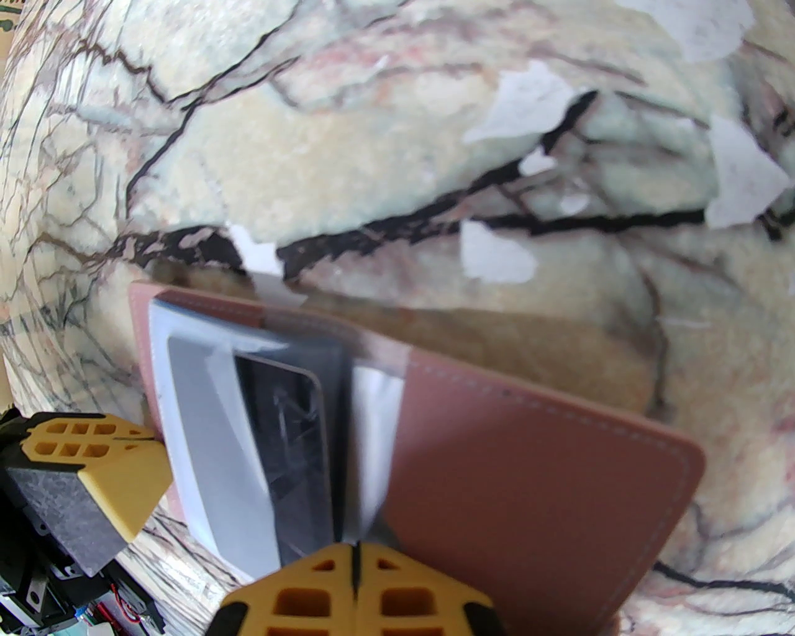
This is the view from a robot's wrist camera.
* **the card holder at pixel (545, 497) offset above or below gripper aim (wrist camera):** up: 3.1 cm
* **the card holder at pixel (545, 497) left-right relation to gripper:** right
